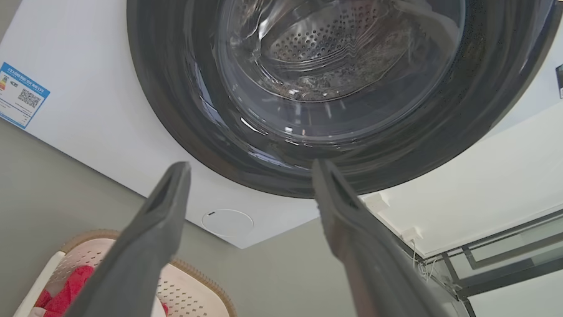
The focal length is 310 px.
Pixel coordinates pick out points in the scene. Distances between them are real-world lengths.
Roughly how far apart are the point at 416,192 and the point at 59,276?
1250 millimetres

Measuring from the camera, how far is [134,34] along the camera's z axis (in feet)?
0.98

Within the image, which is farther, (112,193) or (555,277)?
(555,277)

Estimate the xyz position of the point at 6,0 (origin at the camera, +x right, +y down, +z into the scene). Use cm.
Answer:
(-54.9, -31.3, 50.7)

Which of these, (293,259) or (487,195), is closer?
(293,259)

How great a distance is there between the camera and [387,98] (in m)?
0.44

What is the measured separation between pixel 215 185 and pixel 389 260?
0.49 m

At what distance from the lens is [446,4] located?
33.4cm

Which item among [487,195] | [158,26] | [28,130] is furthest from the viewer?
[487,195]

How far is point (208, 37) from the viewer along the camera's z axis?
0.33m

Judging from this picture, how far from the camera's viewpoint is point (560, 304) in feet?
6.23

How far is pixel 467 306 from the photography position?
210.5 centimetres

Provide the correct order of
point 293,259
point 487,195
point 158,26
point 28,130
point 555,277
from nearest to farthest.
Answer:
point 158,26
point 28,130
point 293,259
point 487,195
point 555,277

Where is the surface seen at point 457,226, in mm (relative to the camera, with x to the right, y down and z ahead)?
(831, 317, 1526)

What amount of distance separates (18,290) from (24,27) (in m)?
0.34

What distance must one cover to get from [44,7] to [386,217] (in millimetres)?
1415

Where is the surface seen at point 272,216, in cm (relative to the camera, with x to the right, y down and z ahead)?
(-2.0, 12.0, 64.2)

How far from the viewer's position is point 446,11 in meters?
0.34

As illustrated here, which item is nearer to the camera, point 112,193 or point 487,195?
point 112,193

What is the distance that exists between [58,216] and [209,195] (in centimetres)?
24.3

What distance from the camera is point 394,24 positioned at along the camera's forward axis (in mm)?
371

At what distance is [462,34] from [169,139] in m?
0.41

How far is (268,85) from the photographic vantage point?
1.370 ft
